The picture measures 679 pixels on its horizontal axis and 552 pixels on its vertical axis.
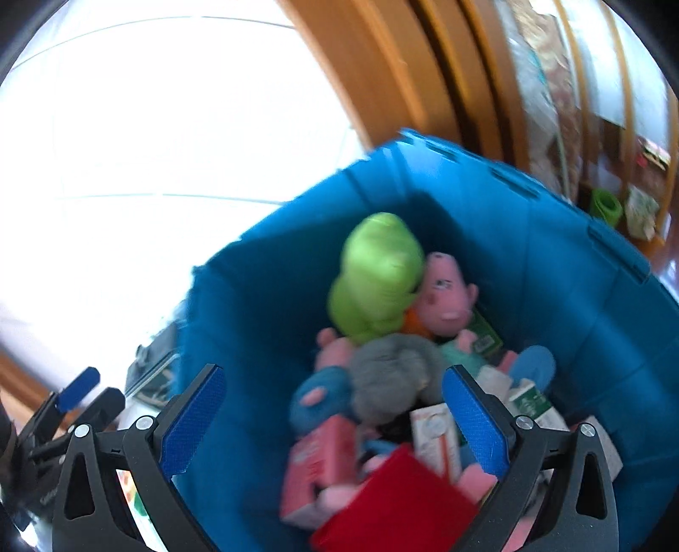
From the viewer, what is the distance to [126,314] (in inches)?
22.63

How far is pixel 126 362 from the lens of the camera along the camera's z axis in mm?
663

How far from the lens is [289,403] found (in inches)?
13.50

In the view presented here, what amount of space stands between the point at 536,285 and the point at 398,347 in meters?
0.170

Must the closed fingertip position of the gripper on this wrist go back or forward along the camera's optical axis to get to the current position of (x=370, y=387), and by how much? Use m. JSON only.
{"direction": "forward", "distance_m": 0.142}

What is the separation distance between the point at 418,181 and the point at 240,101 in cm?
38.8

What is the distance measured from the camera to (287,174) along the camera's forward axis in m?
0.540

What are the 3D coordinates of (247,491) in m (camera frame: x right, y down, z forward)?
(-0.082, 0.186, 0.180)

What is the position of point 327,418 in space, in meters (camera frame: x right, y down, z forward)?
(-0.008, 0.142, 0.265)

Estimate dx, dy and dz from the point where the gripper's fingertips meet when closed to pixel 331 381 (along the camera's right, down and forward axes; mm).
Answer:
(-6, 71, 164)

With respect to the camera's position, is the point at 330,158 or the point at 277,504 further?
the point at 330,158

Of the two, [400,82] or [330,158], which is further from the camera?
[330,158]

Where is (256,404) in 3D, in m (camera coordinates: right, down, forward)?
(-0.094, 0.137, 0.284)

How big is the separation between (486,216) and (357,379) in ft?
0.783

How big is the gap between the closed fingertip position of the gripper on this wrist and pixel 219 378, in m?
0.059

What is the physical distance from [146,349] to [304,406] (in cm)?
50.3

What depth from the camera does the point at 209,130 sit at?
1.374ft

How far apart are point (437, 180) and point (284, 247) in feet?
0.813

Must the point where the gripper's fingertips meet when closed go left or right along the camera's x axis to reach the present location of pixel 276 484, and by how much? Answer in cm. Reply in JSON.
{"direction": "left", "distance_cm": 6.3}

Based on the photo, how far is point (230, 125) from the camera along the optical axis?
1.409ft

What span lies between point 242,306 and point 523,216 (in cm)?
38.6

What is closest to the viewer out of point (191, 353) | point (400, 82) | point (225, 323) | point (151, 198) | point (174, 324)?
point (191, 353)

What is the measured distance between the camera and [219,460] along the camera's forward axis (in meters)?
0.181

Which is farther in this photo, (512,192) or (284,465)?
(284,465)

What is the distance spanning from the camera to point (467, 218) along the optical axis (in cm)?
29.3

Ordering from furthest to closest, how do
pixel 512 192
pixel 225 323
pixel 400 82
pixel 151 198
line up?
pixel 151 198 → pixel 400 82 → pixel 225 323 → pixel 512 192

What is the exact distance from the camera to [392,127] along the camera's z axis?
1.449ft
